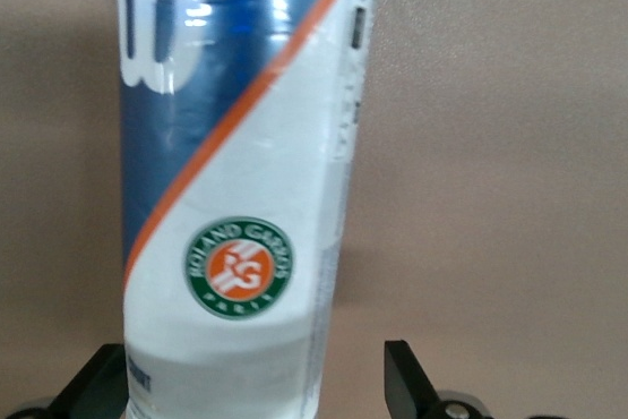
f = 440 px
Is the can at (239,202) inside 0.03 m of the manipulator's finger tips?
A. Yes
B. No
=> B
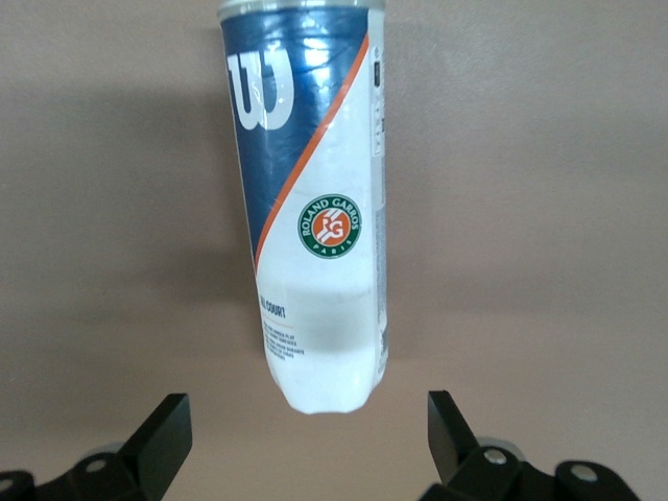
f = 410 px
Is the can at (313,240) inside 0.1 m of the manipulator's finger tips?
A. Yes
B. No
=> A
